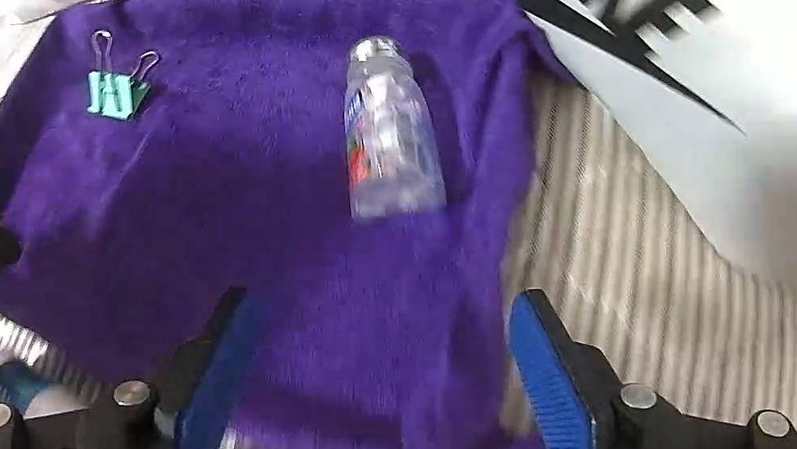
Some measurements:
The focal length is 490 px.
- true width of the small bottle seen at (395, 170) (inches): 1.4
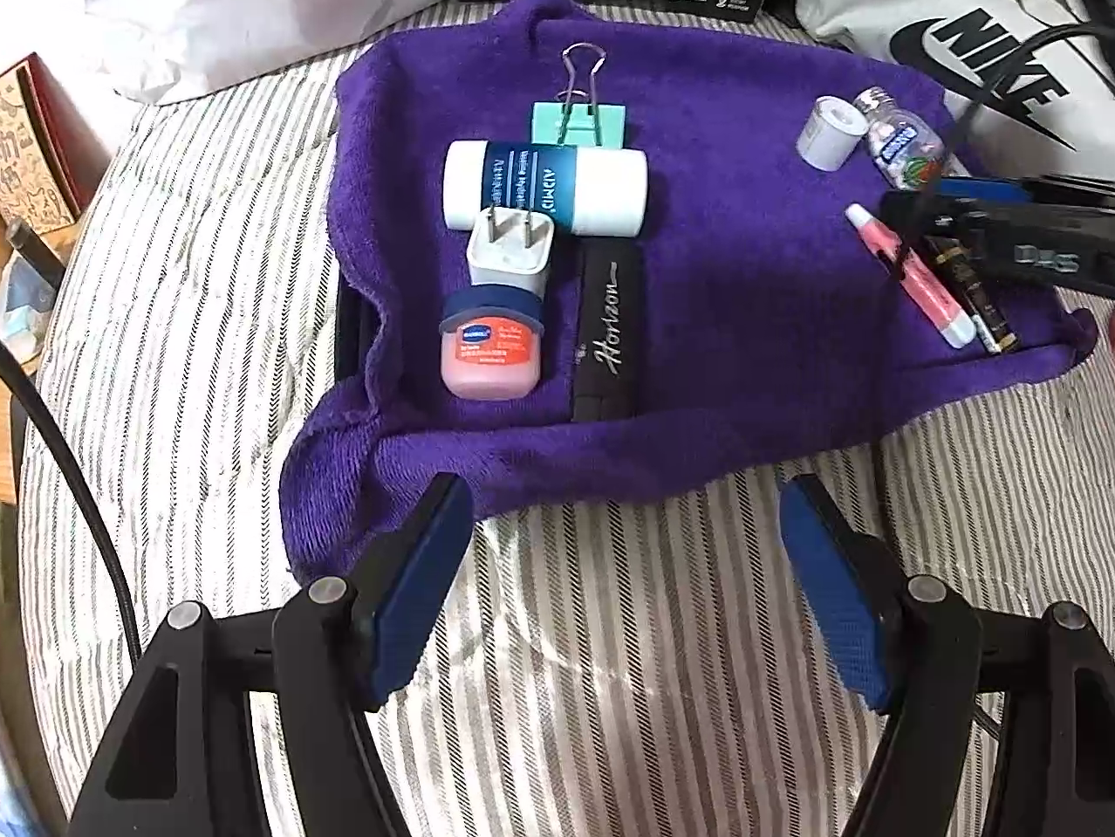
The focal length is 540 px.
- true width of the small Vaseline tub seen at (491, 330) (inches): 1.3
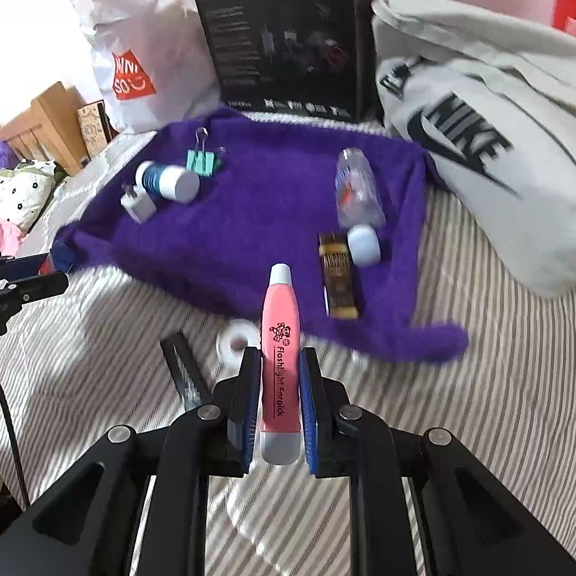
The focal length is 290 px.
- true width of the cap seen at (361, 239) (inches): 0.9
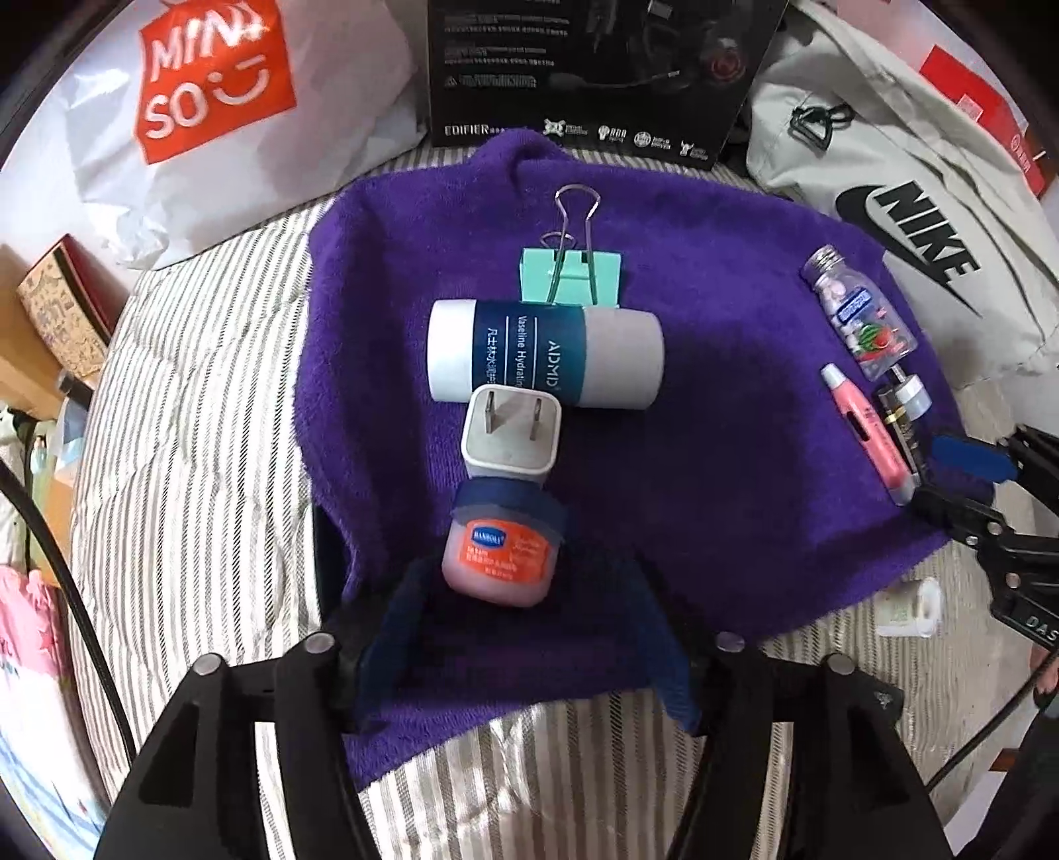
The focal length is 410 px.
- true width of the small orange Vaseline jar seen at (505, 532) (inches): 1.3
